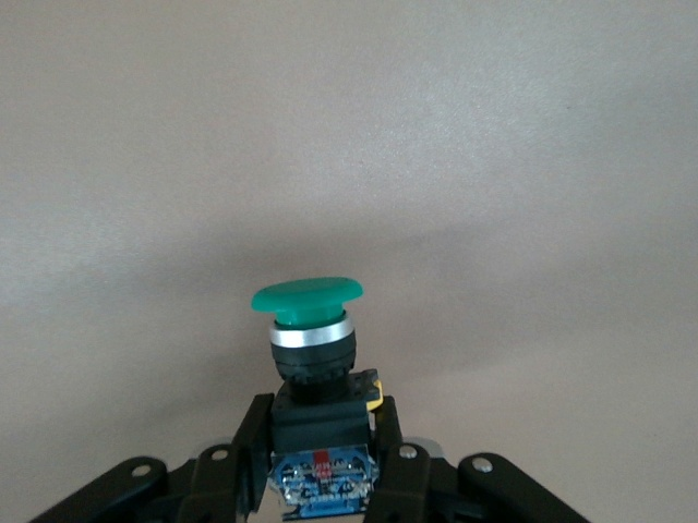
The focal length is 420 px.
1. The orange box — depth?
I can't find the orange box in this picture.
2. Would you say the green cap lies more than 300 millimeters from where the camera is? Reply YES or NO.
NO
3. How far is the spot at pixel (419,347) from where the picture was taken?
234 millimeters
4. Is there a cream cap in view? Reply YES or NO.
NO
